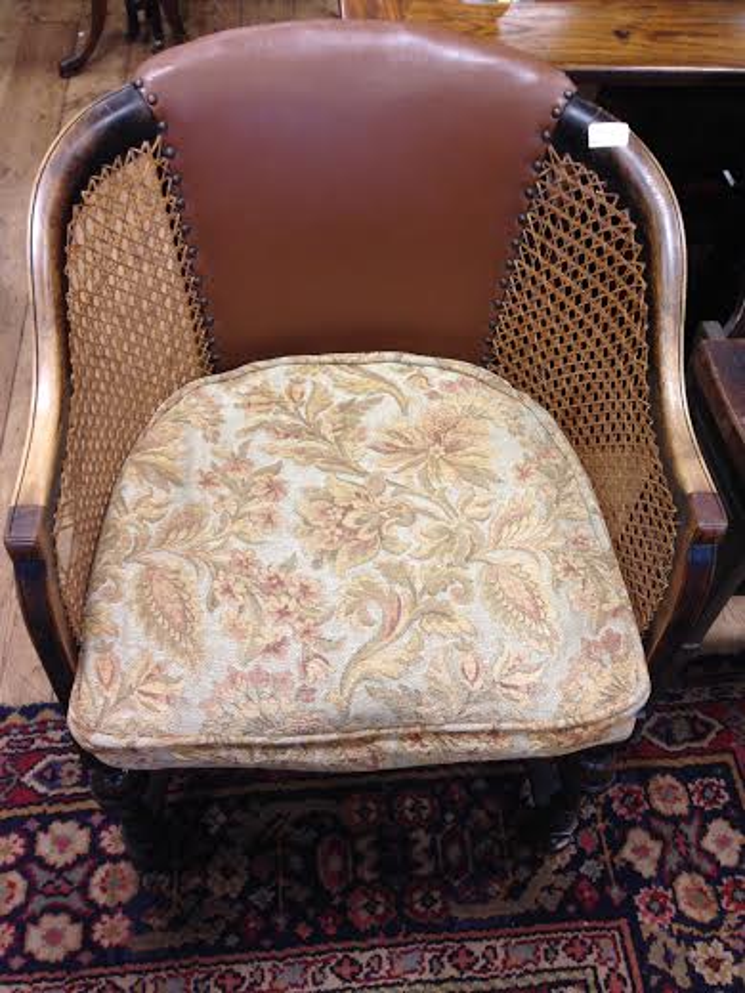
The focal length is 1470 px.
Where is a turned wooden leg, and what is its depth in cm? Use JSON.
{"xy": [132, 812], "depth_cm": 145.4}
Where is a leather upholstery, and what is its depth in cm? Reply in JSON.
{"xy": [350, 182], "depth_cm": 141.8}
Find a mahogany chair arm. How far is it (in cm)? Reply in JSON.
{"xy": [665, 369], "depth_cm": 137.0}
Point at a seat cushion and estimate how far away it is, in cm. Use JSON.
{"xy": [356, 577], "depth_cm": 138.1}
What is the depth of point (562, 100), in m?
1.373
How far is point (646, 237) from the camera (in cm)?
137.2
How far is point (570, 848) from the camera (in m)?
1.683
